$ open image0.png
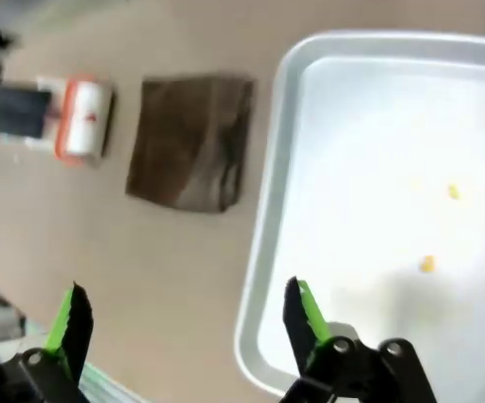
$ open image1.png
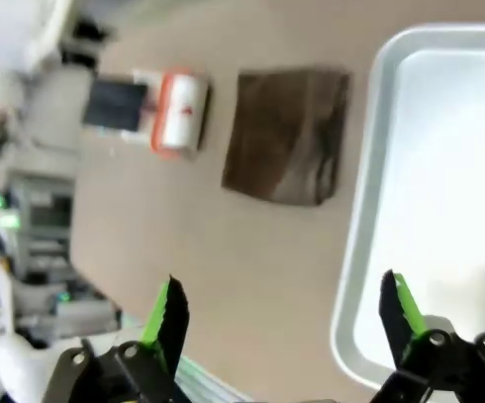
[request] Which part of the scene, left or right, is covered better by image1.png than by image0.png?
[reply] left
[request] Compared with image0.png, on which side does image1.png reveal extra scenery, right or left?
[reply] left
